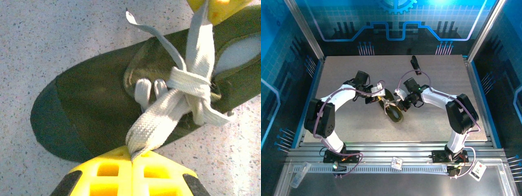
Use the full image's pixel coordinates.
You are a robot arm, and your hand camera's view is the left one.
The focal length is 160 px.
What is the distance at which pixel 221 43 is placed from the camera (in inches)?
5.40

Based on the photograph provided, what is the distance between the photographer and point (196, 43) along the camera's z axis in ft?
0.32

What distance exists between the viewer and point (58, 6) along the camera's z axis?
0.744ft

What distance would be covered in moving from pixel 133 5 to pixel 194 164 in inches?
8.19

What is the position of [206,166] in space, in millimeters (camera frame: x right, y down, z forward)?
(79, 71, 163)

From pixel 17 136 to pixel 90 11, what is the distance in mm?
189

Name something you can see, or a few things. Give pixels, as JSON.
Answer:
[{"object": "lace", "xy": [152, 128]}]

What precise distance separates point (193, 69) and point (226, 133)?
114mm

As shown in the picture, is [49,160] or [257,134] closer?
[257,134]

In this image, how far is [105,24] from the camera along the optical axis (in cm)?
21.1

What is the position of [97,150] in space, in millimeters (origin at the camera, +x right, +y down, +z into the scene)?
(-31, 49, 148)

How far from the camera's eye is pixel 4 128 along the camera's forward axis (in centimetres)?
20.0

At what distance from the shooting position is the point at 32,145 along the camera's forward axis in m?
0.19

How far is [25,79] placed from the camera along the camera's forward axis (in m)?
0.21

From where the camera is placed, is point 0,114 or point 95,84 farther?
point 0,114

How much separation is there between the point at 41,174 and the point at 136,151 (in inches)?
6.29

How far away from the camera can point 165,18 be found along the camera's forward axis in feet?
0.66

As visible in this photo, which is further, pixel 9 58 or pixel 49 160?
pixel 9 58
